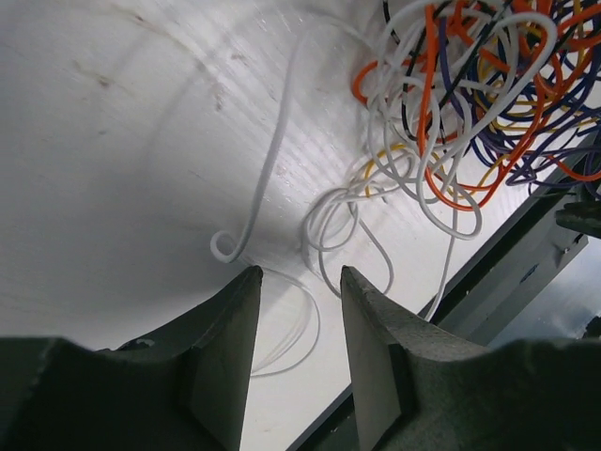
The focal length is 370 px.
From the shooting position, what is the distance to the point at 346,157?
0.457 ft

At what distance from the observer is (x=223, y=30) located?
0.306 feet

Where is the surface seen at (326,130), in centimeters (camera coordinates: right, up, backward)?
(0.8, 3.5, -12.7)

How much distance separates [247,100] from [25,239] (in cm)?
7.1

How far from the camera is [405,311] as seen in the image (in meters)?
0.10

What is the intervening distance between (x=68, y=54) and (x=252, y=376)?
0.527 ft

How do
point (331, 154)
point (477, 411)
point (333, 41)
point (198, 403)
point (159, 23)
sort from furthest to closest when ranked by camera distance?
1. point (331, 154)
2. point (333, 41)
3. point (159, 23)
4. point (198, 403)
5. point (477, 411)

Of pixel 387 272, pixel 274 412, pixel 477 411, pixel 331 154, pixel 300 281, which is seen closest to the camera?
pixel 477 411

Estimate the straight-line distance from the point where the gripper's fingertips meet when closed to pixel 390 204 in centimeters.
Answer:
5.5

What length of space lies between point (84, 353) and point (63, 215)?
0.253ft

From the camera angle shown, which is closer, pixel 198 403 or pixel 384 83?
pixel 198 403

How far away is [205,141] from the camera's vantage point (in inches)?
4.23

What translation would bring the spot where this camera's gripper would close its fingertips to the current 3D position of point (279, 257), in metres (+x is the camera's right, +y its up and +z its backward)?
(-0.008, 0.006, -0.002)

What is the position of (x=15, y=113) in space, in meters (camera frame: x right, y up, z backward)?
(-0.064, 0.026, -0.081)

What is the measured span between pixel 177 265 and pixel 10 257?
0.152 feet

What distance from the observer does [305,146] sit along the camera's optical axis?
127 mm

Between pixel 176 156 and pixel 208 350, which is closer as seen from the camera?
pixel 208 350

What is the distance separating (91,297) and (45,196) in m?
0.04

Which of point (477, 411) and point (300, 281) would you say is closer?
point (477, 411)

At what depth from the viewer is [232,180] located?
120 millimetres

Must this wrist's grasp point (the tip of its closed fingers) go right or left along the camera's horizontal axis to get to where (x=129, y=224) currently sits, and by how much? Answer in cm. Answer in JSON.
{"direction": "left", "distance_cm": 5.0}

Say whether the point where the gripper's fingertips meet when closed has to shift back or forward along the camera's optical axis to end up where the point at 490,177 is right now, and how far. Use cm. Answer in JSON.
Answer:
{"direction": "forward", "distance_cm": 4.9}

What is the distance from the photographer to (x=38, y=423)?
31 millimetres

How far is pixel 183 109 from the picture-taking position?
99mm

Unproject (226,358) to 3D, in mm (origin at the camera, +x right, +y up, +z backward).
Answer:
(-18, -29, -85)

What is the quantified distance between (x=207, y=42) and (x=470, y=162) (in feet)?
0.47

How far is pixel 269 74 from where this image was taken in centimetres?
10.6
